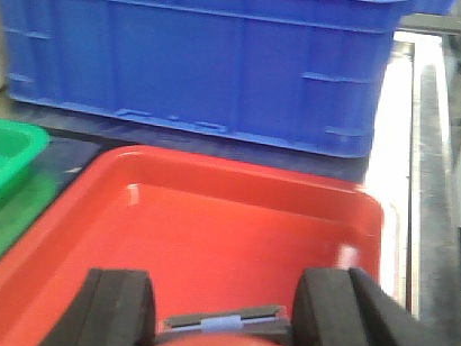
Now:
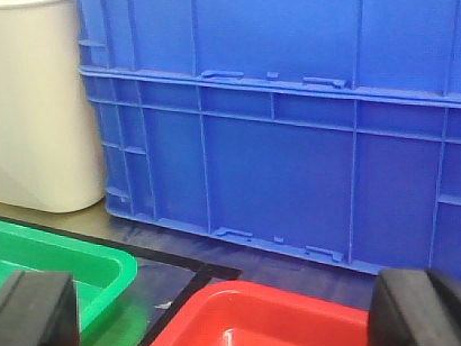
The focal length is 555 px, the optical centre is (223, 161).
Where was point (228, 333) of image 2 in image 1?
[130, 187]
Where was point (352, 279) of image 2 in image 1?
[234, 146]
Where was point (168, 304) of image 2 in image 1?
[76, 169]
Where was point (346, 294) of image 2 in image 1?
[231, 156]
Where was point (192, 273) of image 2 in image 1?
[97, 146]
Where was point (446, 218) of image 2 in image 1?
[309, 91]
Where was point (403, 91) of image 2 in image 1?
out of view
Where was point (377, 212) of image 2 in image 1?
[256, 89]
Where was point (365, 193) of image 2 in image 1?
[247, 73]
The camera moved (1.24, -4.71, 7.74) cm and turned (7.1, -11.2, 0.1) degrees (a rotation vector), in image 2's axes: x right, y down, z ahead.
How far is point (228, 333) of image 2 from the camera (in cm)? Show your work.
Same point in image 1: (130, 187)
Lens distortion: small
Corrected for the turn = (130, 187) rotated by (-7.1, 11.2, -0.1) degrees = (239, 256)
Shift in y = 256 - 333 = -77 px
Pixels from centre = 256 - 161 = 95 px
Depth = (focal length * move down - pixels from centre * move ahead) / shift = (555 * (-4.71) - 95 * 7.74) / (-77) = (-2614.05 - 735.3) / (-77) = -3349.35 / (-77) = 43.5 cm
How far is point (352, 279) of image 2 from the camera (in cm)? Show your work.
Same point in image 1: (234, 146)
Lens distortion: small
Corrected for the turn = (234, 146) rotated by (-7.1, 11.2, -0.1) degrees = (345, 216)
Shift in y = 216 - 279 = -63 px
Pixels from centre = 216 - 161 = 55 px
Depth = (focal length * move down - pixels from centre * move ahead) / shift = (555 * (-4.71) - 55 * 7.74) / (-63) = (-2614.05 - 425.7) / (-63) = -3039.75 / (-63) = 48.2 cm
